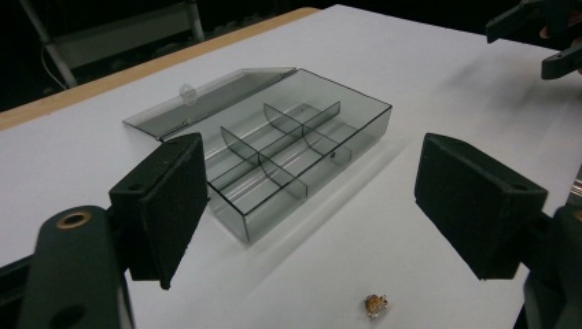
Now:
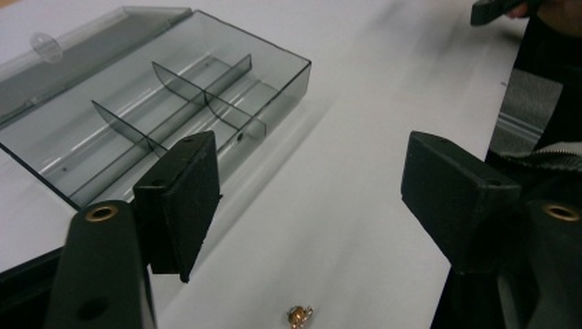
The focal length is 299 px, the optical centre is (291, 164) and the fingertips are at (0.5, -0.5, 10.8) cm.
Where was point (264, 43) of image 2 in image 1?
[353, 92]
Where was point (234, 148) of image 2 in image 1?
[321, 169]
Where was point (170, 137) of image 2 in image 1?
[274, 157]
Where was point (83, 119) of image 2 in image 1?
[212, 140]
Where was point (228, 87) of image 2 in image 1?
[319, 125]
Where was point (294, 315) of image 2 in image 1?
[370, 303]
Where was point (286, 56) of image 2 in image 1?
[370, 102]
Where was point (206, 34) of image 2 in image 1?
[305, 87]
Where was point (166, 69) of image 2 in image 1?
[274, 108]
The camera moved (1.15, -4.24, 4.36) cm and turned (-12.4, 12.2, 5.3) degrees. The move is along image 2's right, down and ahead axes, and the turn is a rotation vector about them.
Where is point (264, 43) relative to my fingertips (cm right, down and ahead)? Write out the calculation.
Same point in image 1: (353, 92)
Lens distortion: small
With the camera's turn undone = (353, 92) rotated by (12.4, -12.2, -5.3) degrees = (280, 18)
Parallax in y = 18 - 43 = -25 px
Pixels from centre = 18 - 164 = -146 px
Depth = (focal length · move down - pixels from centre · move ahead) / parallax = (299 · (-4.24) - (-146) · 4.36) / (-25) = (-1267.76 - (-636.56)) / (-25) = -631.2 / (-25) = 25.2 cm
Right of the camera ≈ -2.3 cm
Down from the camera ≈ -10.4 cm
Offset = (right, down, depth) - fingertips = (-2.3, -10.4, 25.2) - (0.5, -0.5, 10.8) = (-2.8, -9.9, 14.4) cm
Between the fingers? no
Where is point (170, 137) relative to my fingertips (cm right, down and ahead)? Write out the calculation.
Same point in image 1: (274, 157)
Lens distortion: small
With the camera's turn undone = (274, 157) rotated by (12.4, -12.2, -5.3) degrees = (203, 94)
Parallax in y = 94 - 137 = -43 px
Pixels from centre = 94 - 164 = -70 px
Depth = (focal length · move down - pixels from centre · move ahead) / parallax = (299 · (-4.24) - (-70) · 4.36) / (-43) = (-1267.76 - (-305.2)) / (-43) = -962.56 / (-43) = 22.4 cm
Right of the camera = (x - centre x) · depth / focal length = (170 - 291) · 22.4 / 299 = -9.1 cm
Down from the camera = (y - centre y) · depth / focal length = (137 - 164) · 22.4 / 299 = -2.0 cm
Offset = (right, down, depth) - fingertips = (-9.1, -2.0, 22.4) - (0.5, -0.5, 10.8) = (-9.6, -1.5, 11.6) cm
Between the fingers? no
